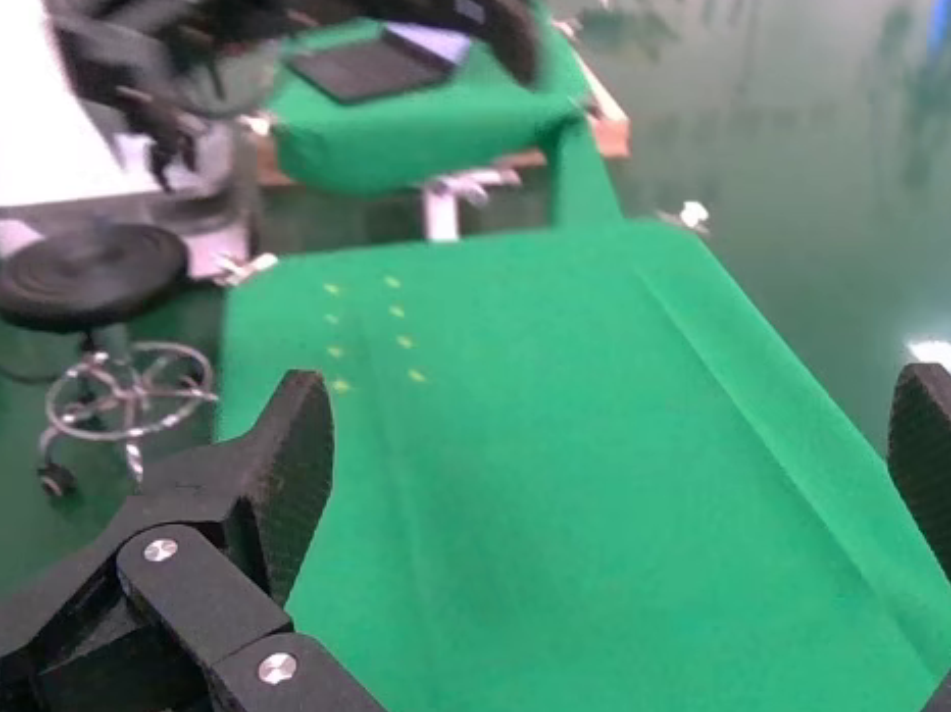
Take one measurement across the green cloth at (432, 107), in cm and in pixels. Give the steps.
True span: about 51.3 cm
Endpoints: (276, 140), (583, 77)
Span in pixels = sqrt((583 - 276)^2 + (140 - 77)^2) = 313 px
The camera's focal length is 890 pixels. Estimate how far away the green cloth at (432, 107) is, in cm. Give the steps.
Depth = focal length * true span / span in pixels = 890 * 51.3 / 313 = 145.9 cm
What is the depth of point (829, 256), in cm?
210.5
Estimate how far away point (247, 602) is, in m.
0.091
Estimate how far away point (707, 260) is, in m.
1.002
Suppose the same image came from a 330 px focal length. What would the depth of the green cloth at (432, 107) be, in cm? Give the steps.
Depth = focal length * true span / span in pixels = 330 * 51.3 / 313 = 54.1 cm
